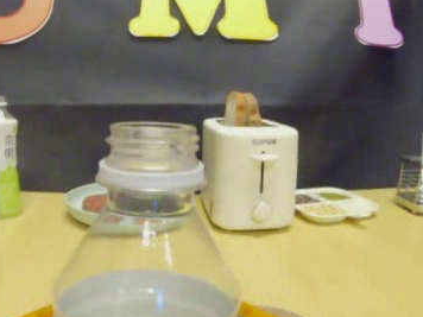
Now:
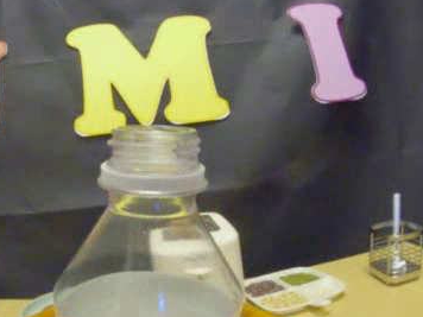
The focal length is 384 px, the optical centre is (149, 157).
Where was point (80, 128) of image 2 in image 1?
[134, 28]
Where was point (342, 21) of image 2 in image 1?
out of view
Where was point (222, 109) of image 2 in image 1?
[272, 32]
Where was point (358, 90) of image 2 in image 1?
[396, 40]
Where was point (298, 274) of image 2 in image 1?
[332, 193]
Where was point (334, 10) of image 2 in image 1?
out of view
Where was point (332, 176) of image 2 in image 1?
[362, 113]
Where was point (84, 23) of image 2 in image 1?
out of view
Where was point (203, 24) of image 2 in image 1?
out of view
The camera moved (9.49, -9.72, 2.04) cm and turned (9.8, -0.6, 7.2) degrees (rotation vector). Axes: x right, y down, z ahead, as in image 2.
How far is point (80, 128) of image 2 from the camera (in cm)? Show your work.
Same point in image 1: (134, 28)
Lens distortion: too large to triangulate
Estimated depth ≈ 79.4 cm
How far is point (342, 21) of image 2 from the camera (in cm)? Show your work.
Same point in image 1: out of view, so can't triangulate
Estimated depth ≈ 85.5 cm
